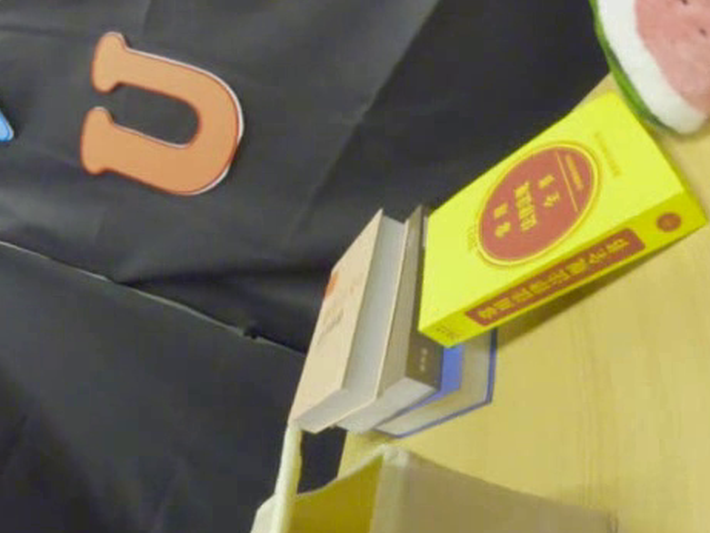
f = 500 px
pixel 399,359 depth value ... 0.458 metres
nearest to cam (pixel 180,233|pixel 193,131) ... Pixel 193,131
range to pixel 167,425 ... 0.936 metres
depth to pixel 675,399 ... 0.250 metres
